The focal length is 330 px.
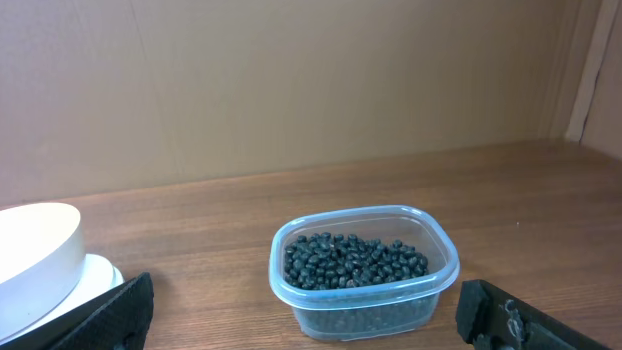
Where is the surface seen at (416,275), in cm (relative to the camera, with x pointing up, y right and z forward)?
(-9.1, 9.5, 29.2)

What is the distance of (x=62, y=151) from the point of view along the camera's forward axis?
1.984 ft

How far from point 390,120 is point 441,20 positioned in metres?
0.190

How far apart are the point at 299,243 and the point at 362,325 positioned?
0.095m

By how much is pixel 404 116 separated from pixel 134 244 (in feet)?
1.667

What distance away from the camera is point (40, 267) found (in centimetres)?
27.5

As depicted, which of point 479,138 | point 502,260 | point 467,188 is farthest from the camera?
point 479,138

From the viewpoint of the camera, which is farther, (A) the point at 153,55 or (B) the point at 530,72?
(B) the point at 530,72

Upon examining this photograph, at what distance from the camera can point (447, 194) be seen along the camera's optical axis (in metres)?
0.496

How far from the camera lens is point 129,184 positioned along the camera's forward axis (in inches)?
25.26

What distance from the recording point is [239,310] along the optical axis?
1.092ft

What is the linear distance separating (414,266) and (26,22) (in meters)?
0.673

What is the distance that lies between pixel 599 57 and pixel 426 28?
0.327 metres

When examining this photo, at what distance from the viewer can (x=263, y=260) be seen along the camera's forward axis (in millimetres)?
400

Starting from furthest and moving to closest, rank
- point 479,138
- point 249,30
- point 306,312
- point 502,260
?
point 479,138 > point 249,30 > point 502,260 > point 306,312

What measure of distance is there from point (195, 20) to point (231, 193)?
11.58 inches

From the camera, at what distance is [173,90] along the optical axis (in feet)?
1.880

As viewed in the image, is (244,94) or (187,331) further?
(244,94)

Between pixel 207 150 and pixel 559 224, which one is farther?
pixel 207 150

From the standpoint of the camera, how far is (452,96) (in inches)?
24.18

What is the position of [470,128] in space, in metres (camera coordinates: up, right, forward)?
(0.093, 0.318, 0.644)

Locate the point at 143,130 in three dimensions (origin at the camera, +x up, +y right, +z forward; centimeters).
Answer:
(8.3, -31.1, 59.9)

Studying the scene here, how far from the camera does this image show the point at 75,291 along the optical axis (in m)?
0.319
